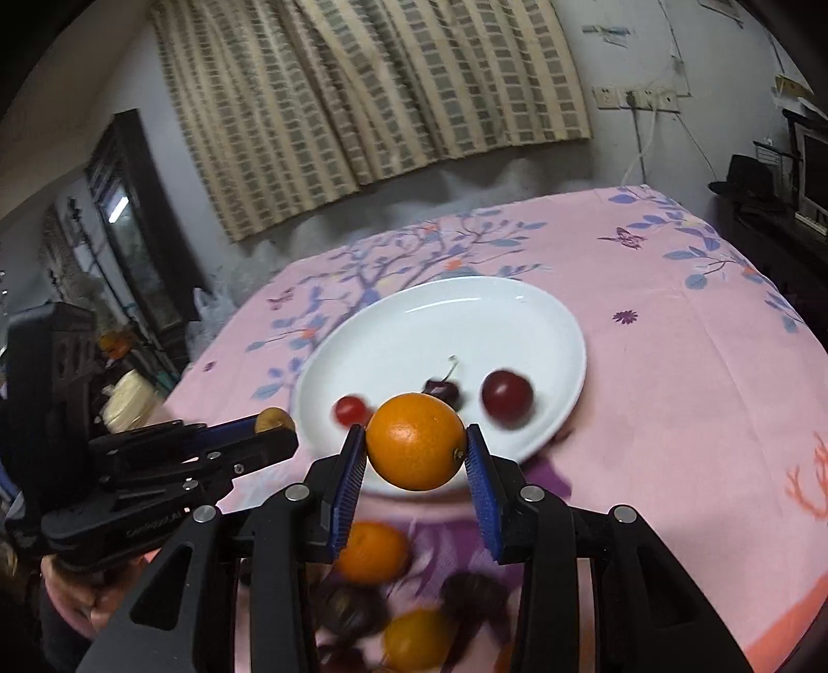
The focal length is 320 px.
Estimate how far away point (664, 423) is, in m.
0.17
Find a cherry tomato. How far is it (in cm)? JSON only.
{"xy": [352, 410], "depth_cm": 25.0}
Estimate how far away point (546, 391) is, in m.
0.23
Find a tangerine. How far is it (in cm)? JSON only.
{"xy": [415, 435], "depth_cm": 10.5}
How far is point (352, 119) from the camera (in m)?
0.79
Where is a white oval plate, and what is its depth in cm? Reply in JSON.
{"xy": [496, 323], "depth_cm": 31.2}
